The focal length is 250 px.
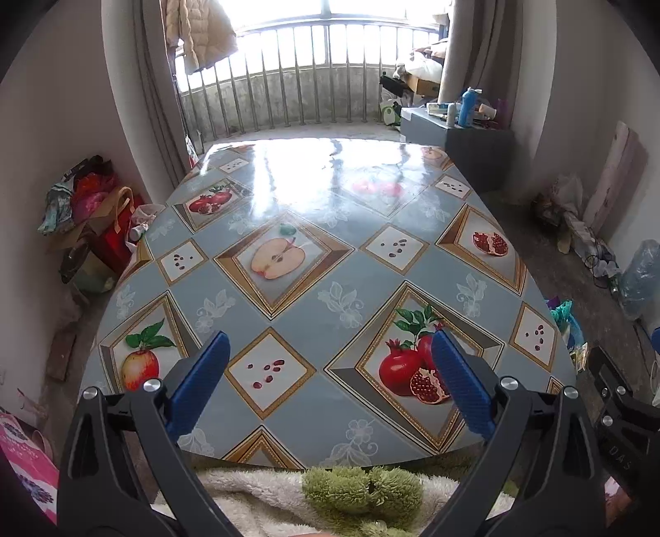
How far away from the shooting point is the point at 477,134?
941mm

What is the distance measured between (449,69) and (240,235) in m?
1.45

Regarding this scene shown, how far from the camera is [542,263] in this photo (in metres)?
0.87

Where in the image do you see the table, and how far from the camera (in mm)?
[330,289], 278 mm

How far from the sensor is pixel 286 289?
0.922 ft

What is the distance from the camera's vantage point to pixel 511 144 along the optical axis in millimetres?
1055

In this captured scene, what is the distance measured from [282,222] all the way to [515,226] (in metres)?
1.23

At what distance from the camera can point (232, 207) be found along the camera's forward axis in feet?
1.31

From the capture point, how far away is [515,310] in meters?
0.24

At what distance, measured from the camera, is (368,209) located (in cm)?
37.2

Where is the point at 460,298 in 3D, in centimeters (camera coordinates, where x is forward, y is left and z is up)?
(25.7, -14.5, -4.0)

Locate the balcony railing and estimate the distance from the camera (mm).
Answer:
[297,98], 1985 mm

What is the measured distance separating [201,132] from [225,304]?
8.458ft

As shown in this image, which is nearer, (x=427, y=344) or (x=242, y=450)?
(x=242, y=450)

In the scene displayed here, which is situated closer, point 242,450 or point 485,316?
point 242,450

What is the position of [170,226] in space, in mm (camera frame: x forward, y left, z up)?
(376, 283, 64)

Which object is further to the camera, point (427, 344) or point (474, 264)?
point (474, 264)

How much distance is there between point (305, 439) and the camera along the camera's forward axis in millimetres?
172

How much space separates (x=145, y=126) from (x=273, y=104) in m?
1.40
